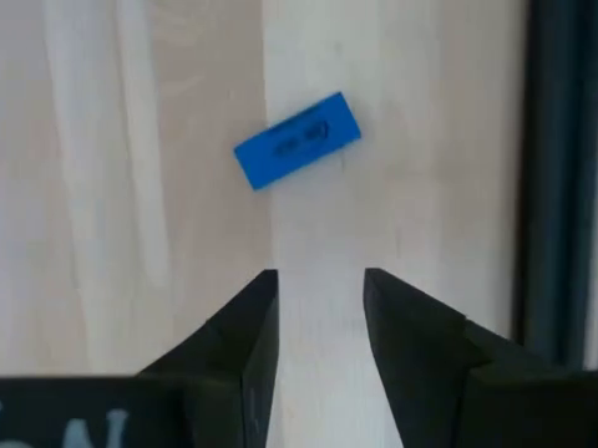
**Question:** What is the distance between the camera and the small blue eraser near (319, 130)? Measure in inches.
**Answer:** Around 6.2 inches.

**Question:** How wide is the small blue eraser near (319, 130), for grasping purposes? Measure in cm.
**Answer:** Around 1.9 centimetres.

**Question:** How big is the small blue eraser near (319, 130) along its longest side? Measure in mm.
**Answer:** Around 48 millimetres.

